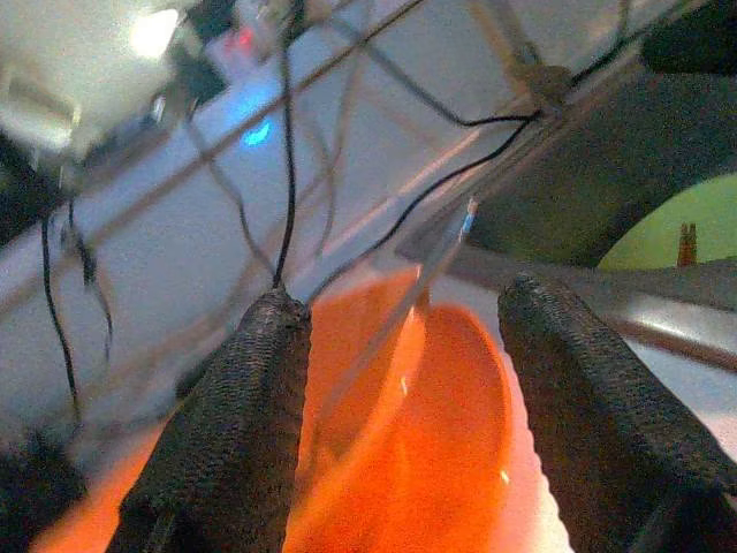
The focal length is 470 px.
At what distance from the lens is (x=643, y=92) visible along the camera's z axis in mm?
511

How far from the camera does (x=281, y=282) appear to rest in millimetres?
524

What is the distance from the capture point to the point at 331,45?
49.2 cm

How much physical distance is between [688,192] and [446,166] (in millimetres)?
261

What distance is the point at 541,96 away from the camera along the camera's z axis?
0.518m

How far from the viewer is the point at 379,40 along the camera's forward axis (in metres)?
0.516

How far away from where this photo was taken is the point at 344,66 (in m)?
0.506

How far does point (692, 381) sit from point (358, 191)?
1.410 feet

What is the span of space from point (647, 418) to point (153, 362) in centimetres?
53.1

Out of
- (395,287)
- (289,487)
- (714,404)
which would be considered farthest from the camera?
(395,287)

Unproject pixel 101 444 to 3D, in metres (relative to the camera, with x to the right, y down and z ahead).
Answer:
(-0.286, 0.173, 0.494)

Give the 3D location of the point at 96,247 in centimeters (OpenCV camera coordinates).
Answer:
(-28.2, -3.5, 47.5)

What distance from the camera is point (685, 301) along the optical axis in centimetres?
18.5

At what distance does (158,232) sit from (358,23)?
1.005 feet

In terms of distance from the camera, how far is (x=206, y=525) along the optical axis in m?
0.057

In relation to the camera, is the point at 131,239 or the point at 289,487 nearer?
the point at 289,487

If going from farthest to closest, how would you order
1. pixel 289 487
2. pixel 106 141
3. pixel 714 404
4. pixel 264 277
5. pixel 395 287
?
pixel 264 277
pixel 106 141
pixel 395 287
pixel 714 404
pixel 289 487

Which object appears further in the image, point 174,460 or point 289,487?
point 289,487

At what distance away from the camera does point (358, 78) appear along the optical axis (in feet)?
1.691

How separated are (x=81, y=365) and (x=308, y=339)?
497mm

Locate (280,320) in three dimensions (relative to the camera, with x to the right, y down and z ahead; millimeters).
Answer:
(-17, 7, 85)

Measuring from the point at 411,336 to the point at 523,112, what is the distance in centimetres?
48.5

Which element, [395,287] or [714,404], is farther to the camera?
[395,287]
